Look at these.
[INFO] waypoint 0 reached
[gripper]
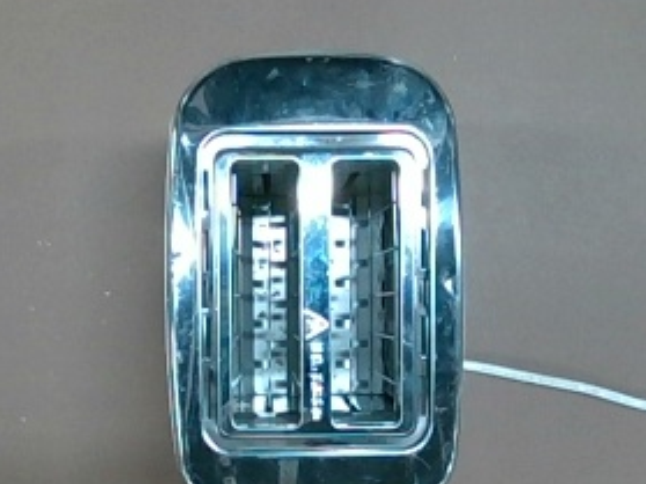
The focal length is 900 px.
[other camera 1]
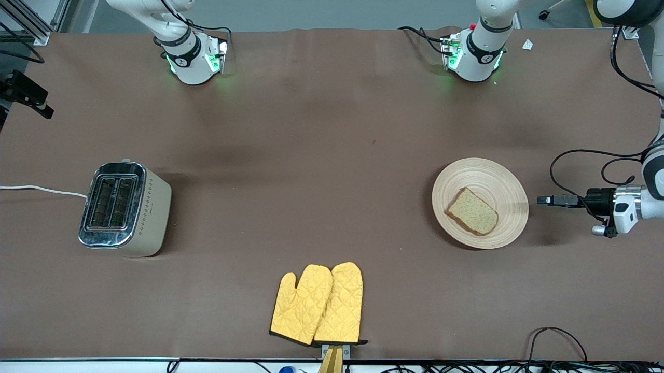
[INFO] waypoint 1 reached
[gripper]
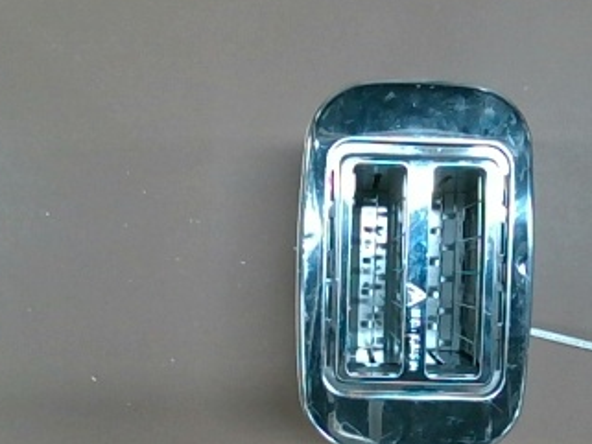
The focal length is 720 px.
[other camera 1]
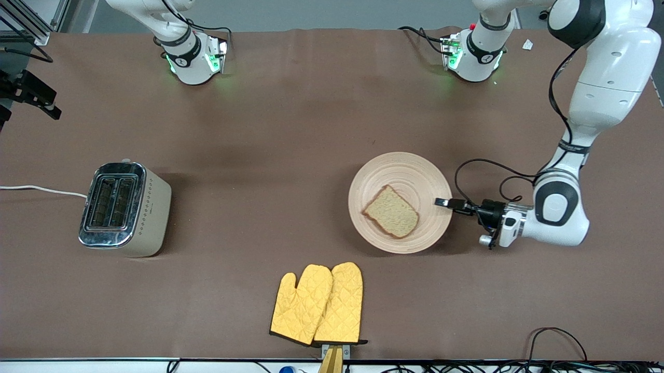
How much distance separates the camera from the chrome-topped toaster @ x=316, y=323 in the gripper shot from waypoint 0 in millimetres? 467
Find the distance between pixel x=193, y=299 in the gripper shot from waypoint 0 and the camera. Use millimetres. 466
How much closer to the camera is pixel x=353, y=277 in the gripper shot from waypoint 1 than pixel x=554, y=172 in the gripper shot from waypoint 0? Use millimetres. 144
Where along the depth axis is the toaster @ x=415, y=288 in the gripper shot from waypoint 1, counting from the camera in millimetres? 463
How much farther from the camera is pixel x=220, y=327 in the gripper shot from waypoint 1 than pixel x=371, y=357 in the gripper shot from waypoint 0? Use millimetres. 158
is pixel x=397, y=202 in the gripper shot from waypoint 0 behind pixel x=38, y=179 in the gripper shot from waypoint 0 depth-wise Nope.
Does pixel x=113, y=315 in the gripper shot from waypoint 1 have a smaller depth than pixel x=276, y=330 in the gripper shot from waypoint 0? Nope.
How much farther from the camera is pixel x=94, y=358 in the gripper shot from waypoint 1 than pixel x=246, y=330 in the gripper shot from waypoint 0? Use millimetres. 152
